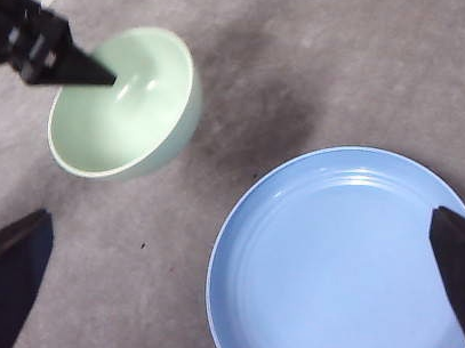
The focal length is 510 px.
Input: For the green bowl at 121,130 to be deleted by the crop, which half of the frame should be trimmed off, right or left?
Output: left
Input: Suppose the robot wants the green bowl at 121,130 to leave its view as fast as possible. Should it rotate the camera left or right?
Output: right
